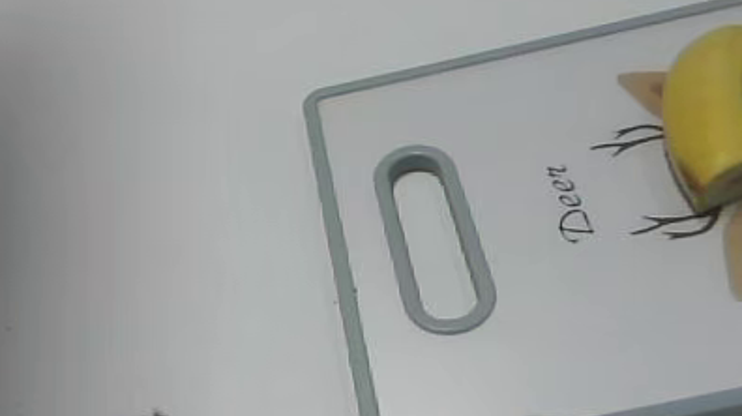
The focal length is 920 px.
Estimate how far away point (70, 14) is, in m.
0.56
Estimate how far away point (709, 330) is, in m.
0.36
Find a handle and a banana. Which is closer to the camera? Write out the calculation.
Handle: pixel (416, 158), depth ~ 43.7 cm
Banana: pixel (720, 154), depth ~ 37.4 cm
Comparison: 37.4 < 43.7
Closer: banana
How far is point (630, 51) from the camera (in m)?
0.46
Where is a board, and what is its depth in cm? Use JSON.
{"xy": [608, 310], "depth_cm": 36.9}
